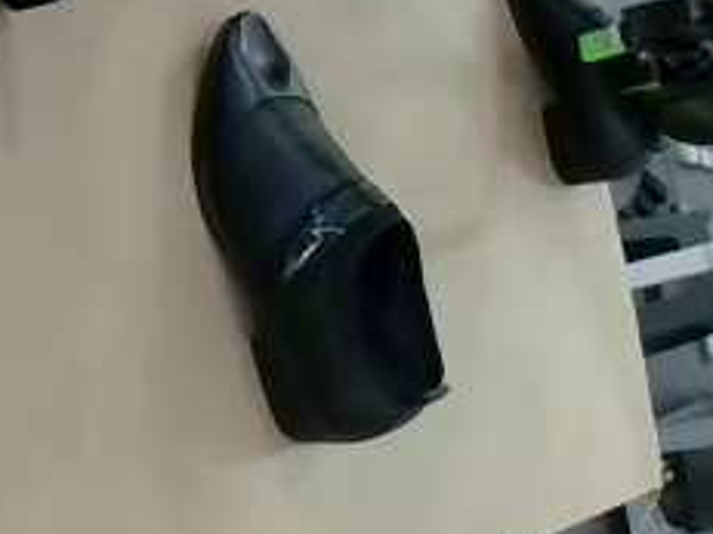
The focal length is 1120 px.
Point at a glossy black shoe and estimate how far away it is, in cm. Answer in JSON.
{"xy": [322, 257], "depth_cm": 61.9}
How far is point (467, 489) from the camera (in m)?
0.812
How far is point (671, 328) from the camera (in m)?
2.789
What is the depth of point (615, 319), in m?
1.028
